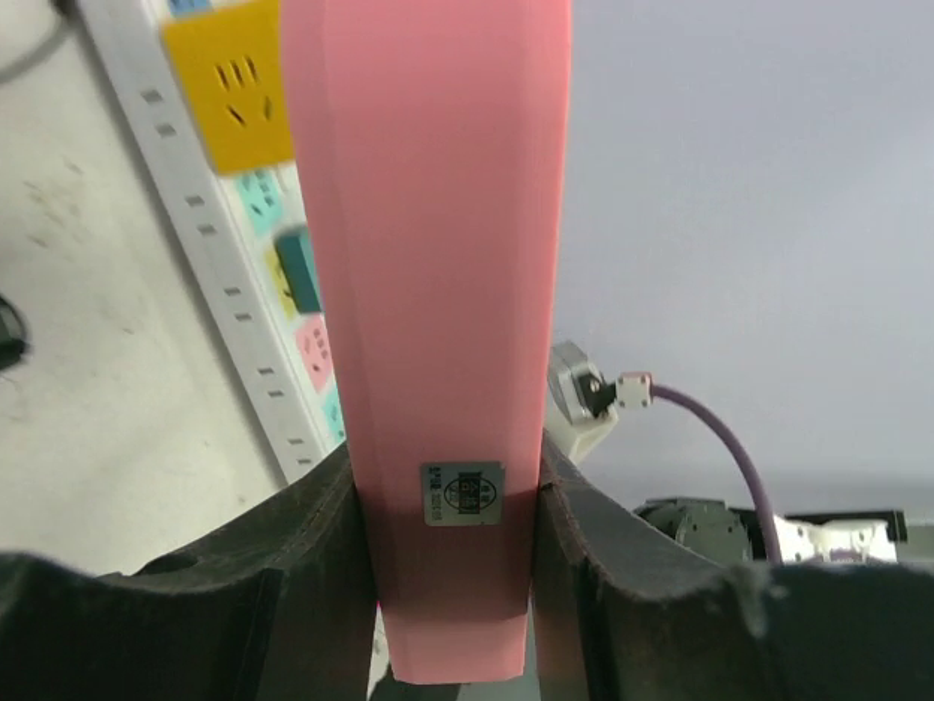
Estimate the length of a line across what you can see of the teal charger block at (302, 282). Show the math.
True size ~ 4.1 cm
Edge pixels: (289, 231), (310, 313)
Size in pixels = sqrt((310 - 289)**2 + (313 - 231)**2) = 85 px
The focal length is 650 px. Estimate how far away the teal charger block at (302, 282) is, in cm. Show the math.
Distance from the camera = focal length * true size / size in pixels = 650 * 4.1 / 85 = 31.4 cm
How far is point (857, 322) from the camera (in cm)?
75.9
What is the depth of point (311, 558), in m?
0.082
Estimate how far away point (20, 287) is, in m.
0.221
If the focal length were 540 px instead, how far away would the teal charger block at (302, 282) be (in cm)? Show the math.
Distance from the camera = focal length * true size / size in pixels = 540 * 4.1 / 85 = 26.0 cm
